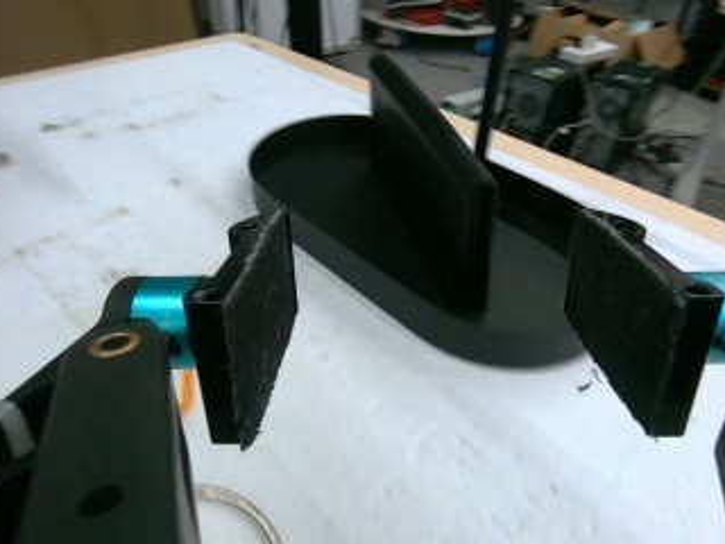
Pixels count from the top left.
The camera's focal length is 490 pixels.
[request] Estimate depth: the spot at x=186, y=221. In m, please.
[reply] 0.36 m, roughly.
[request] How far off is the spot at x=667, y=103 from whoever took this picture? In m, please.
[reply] Approximately 2.10 m.
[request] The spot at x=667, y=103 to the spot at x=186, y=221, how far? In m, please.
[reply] Around 2.40 m.
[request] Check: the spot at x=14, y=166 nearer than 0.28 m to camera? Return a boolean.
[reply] False
